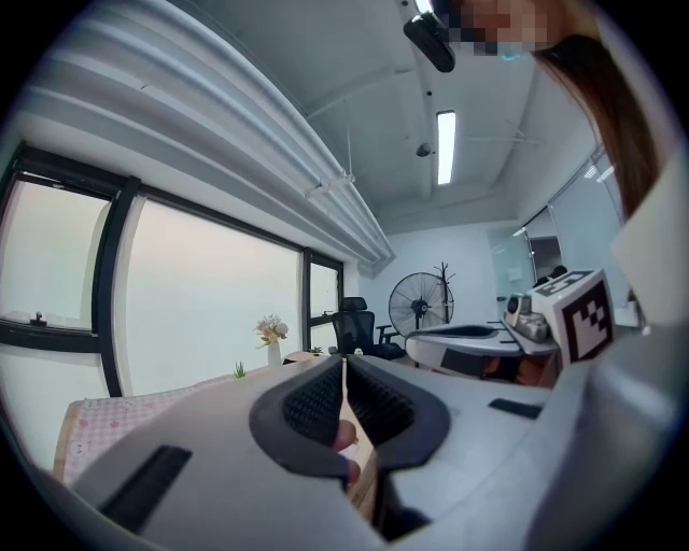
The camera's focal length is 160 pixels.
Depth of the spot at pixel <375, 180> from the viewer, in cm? The spot at pixel <375, 180> sits about 284.7 cm away.
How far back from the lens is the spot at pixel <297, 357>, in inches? The depth is 41.7 in.
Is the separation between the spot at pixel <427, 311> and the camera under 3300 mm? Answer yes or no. yes
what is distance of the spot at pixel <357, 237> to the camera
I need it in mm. Its depth is about 2223 mm.
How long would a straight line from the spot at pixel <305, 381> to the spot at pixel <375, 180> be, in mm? I'd say 3416 mm.
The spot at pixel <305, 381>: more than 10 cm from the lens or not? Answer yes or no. no
